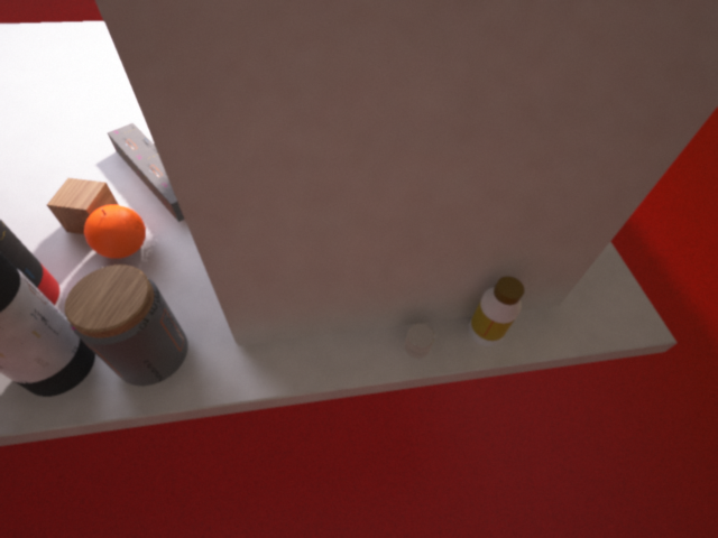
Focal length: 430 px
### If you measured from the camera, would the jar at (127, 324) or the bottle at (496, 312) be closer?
jar

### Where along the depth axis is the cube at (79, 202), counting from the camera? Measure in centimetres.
57.7

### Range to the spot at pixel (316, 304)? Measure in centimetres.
47.6

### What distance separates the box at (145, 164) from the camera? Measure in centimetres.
65.4

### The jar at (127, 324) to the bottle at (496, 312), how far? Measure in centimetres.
37.6

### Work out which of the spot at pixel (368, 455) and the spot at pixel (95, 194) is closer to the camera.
spot at pixel (95, 194)

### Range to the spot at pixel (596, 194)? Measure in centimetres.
40.1

